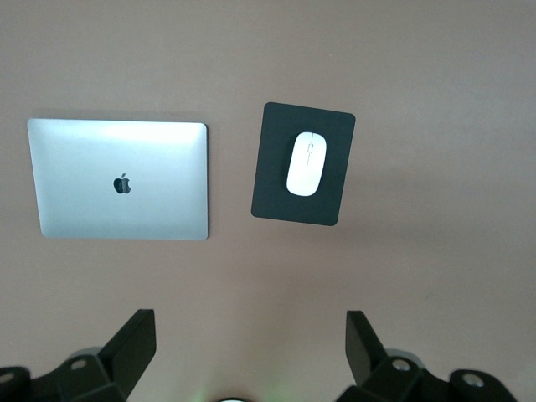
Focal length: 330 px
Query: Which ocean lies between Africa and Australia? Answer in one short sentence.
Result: The Indian Ocean lies between Africa and Australia.
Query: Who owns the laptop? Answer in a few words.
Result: Can't tell from the photo.
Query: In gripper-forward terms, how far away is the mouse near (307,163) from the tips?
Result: The axial distance from the jaws to the mouse near (307,163) is 41.6 cm.
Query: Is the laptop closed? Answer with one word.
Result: Yes
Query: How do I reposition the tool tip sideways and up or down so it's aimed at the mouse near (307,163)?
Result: Relative to where the gripper currently aims, the mouse near (307,163) lies 7.5 cm right and 9.8 cm up.
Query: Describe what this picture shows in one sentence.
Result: A closed silver laptop lies on a plain pale surface beside a white mouse on a dark mouse pad, with black gripper fingers at the bottom edge.
